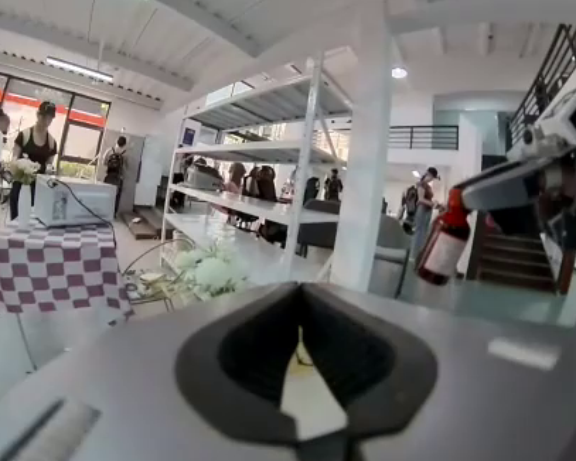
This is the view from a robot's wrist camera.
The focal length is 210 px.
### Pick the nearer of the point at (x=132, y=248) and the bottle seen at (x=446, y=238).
bottle seen at (x=446, y=238)

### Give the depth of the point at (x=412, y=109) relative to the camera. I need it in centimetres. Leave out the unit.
589.3

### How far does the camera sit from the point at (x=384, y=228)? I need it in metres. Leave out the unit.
1.579

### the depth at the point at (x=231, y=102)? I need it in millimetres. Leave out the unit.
1536

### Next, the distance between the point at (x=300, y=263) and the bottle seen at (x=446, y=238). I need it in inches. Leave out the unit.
61.0

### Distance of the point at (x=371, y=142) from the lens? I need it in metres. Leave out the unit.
1.221

